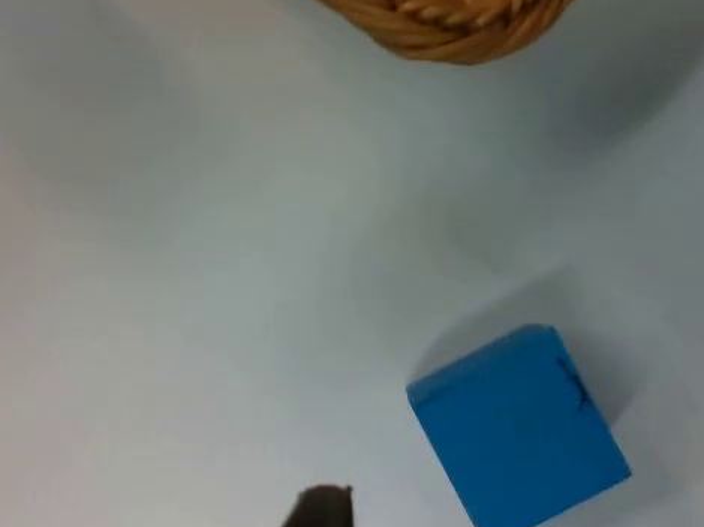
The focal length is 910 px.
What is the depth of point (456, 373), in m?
0.28
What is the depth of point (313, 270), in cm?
31.5
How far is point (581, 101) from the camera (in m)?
0.32
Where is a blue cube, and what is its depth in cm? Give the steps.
Location: (517, 431)
Opposite edges: (444, 470), (588, 395)
Apparent size = sqrt((588 - 444)^2 + (470 - 395)^2) = 162 px
Real size: about 4.8 cm
Depth = focal length * real size / apparent size = 910 * 4.8 / 162 = 27.0 cm
